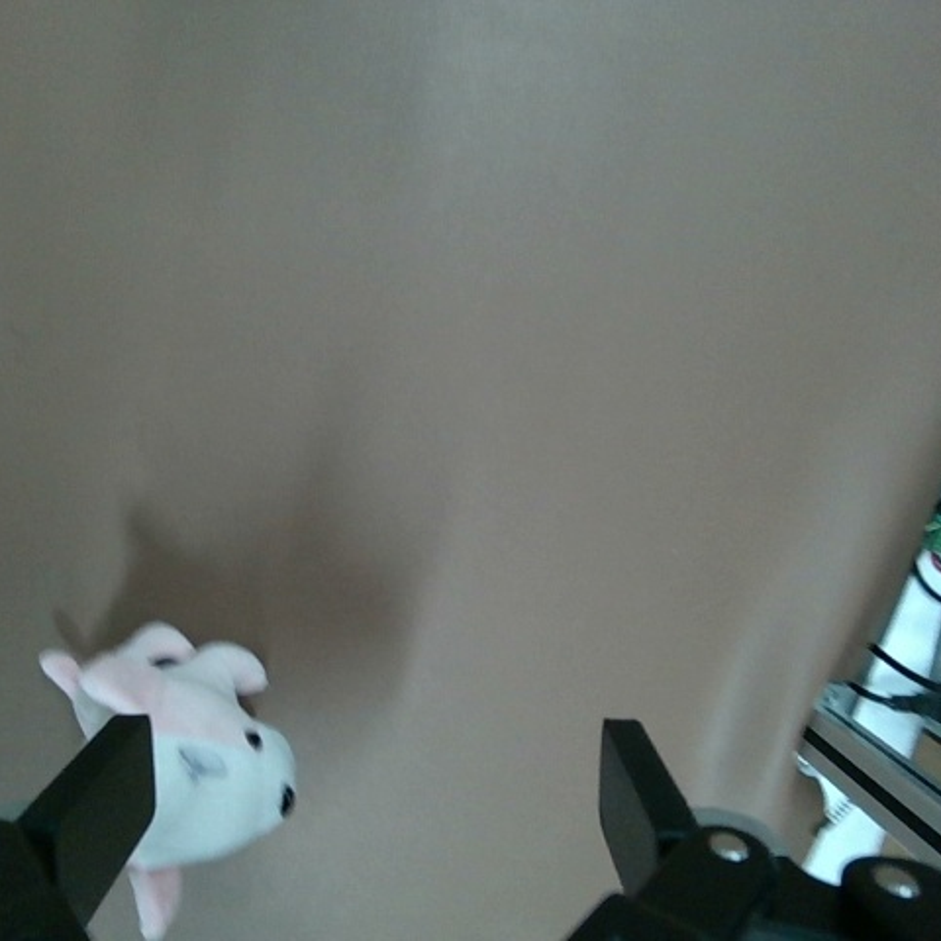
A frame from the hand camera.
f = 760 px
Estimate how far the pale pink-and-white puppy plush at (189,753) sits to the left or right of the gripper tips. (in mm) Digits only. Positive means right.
-117

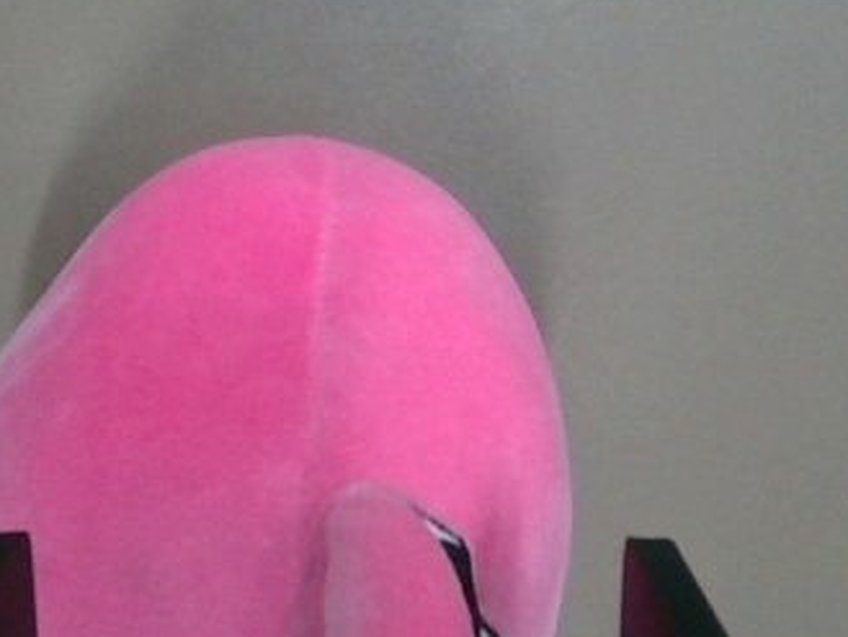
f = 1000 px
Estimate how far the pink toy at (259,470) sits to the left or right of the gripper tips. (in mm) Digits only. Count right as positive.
-14

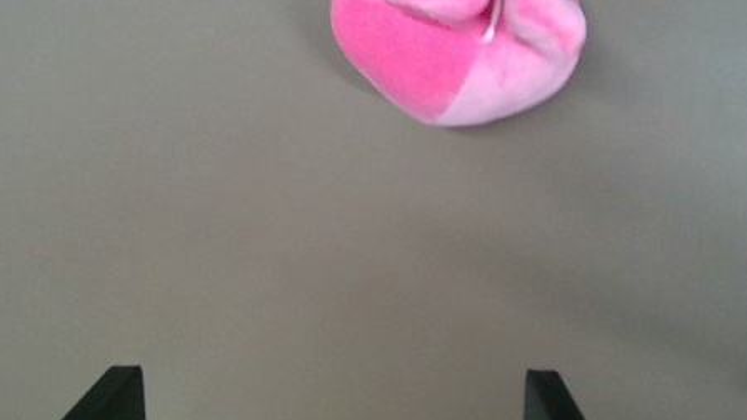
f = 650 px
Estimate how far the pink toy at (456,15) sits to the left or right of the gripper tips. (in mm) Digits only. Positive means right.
59

